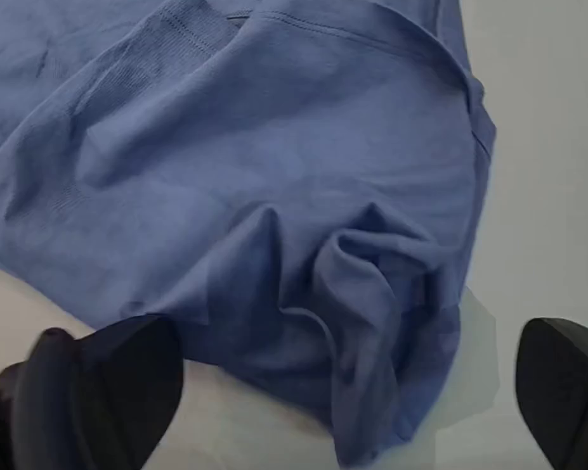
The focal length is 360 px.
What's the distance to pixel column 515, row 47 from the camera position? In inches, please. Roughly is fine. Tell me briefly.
Relative to the camera, pixel column 515, row 47 sits at a depth of 7 in.
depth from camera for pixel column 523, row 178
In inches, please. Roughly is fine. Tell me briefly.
Pixel column 523, row 178 appears at a camera distance of 6 in.
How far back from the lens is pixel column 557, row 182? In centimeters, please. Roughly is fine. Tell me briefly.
Pixel column 557, row 182 has a depth from the camera of 17 cm.
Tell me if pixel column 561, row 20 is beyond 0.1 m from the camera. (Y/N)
Y.
